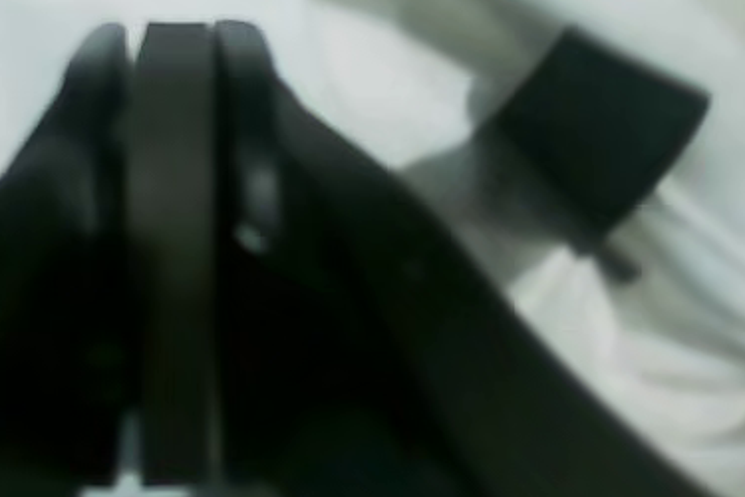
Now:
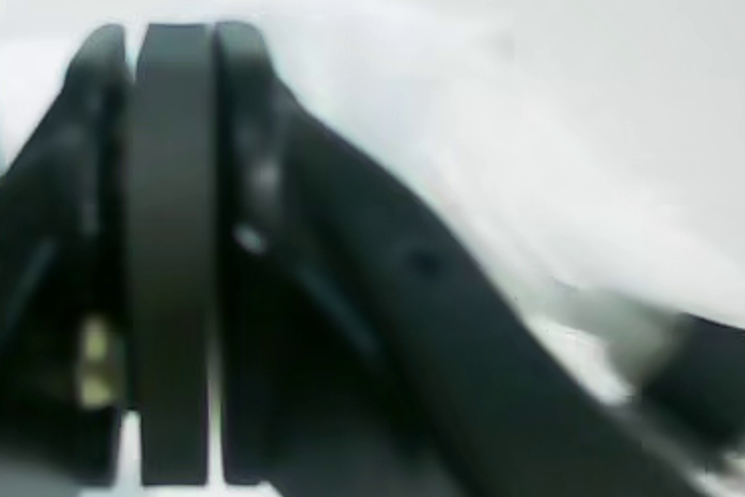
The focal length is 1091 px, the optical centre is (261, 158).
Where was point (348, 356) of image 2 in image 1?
on the gripper
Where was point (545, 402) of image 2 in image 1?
on the gripper
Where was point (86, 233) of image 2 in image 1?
on the gripper
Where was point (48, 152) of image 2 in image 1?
on the gripper
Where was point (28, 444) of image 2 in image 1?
on the gripper
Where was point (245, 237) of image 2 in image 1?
on the gripper
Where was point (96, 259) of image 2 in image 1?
on the gripper
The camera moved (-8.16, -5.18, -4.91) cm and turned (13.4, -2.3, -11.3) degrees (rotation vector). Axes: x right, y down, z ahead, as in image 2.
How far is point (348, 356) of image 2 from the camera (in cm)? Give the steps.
Same point in image 1: it moves with the camera, so can't triangulate
Estimated depth ≈ 7.9 cm
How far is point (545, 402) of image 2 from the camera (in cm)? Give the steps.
Same point in image 1: it moves with the camera, so can't triangulate
Estimated depth ≈ 7.0 cm
